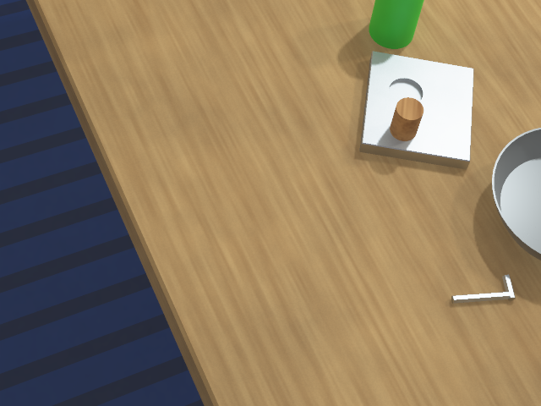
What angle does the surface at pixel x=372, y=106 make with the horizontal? 0°
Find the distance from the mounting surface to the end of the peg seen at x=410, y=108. 0.8 inches
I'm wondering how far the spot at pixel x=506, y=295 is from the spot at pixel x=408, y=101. 4.9 inches
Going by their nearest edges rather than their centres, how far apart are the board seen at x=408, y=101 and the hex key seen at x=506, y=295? 2.9 inches
